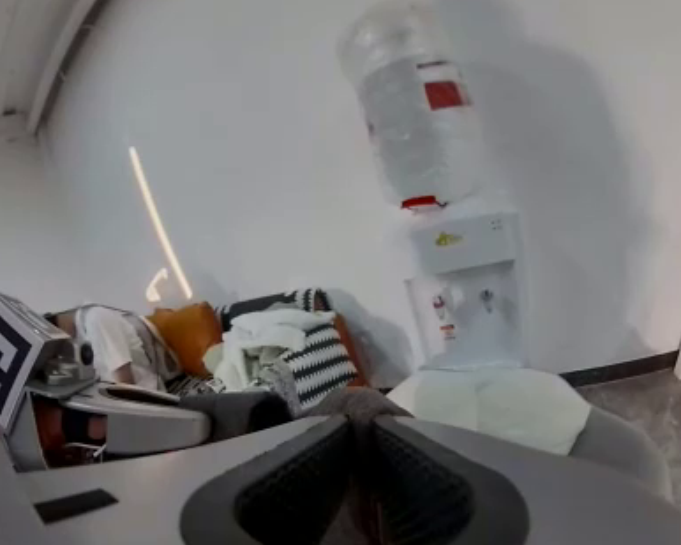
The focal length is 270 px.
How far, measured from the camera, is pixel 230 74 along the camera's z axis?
852 millimetres

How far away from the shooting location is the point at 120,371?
32.16 inches

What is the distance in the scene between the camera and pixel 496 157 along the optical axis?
0.641 metres

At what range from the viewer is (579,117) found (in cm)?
50.4

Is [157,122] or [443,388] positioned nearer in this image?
[443,388]

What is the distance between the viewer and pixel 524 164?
61.6cm

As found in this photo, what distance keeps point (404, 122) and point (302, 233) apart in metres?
0.587

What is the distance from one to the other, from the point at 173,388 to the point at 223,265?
2.197 feet

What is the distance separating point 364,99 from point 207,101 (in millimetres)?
775

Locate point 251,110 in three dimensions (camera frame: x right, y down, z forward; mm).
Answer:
(-332, -593, 876)

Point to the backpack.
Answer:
(344, 535)

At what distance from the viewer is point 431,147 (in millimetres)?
482

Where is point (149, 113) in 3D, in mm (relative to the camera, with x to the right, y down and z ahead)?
(-951, -781, 1063)

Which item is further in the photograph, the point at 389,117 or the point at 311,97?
the point at 311,97

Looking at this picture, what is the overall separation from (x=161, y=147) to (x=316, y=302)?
1.062 metres

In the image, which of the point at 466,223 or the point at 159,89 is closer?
the point at 466,223

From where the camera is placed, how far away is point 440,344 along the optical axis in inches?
24.00

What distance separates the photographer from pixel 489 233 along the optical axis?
46.3cm
